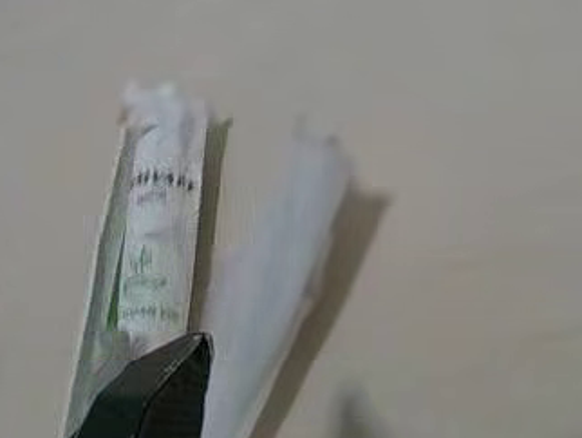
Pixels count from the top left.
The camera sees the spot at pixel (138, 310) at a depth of 19.5 centimeters.
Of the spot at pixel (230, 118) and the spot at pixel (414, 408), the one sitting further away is the spot at pixel (230, 118).
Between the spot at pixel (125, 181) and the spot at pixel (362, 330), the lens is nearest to the spot at pixel (362, 330).
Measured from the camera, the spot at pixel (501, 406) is 13.6 centimeters away.
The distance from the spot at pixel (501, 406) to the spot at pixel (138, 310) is 10.0 centimeters.
